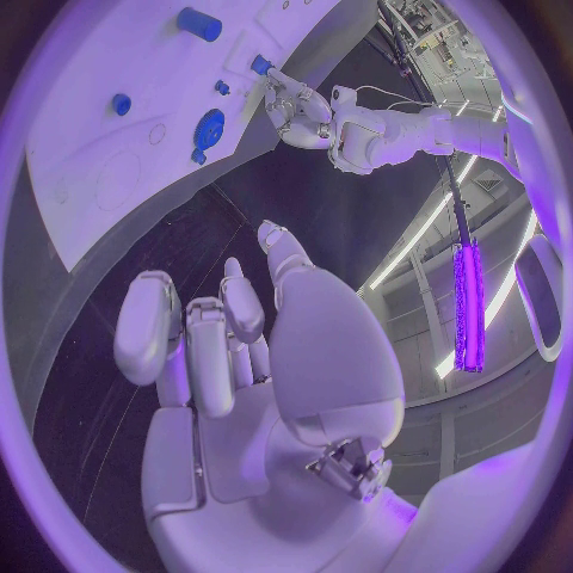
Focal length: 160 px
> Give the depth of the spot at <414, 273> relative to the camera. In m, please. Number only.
2.214
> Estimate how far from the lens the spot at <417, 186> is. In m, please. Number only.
0.934
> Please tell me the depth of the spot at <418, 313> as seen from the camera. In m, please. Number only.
2.157
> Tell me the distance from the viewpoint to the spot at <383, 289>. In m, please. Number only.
2.493
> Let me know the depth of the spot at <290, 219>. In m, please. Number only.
1.043
